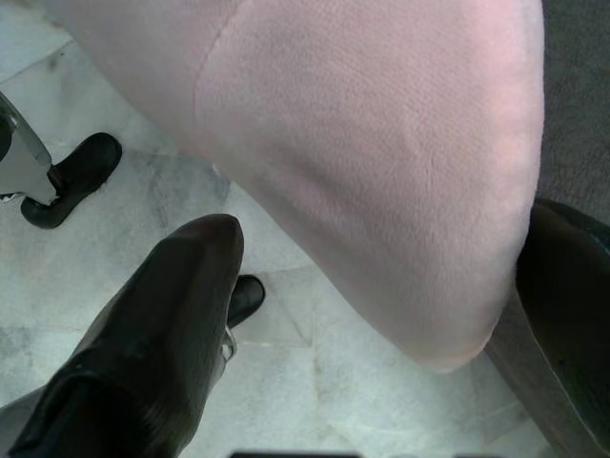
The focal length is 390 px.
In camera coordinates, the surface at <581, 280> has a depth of seven centimetres.
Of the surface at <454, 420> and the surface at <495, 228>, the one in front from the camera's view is the surface at <495, 228>.
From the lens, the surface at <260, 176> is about nine centimetres away.
